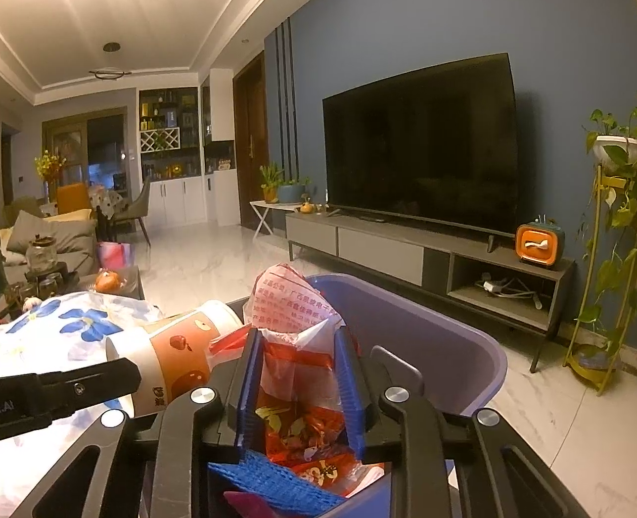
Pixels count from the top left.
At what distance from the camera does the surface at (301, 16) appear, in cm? 225.2 cm
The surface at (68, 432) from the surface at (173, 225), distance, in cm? 483.0 cm
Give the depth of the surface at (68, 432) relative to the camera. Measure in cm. 13.5 cm
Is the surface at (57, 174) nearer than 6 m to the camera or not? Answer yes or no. yes
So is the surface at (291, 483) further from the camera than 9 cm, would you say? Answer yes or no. yes
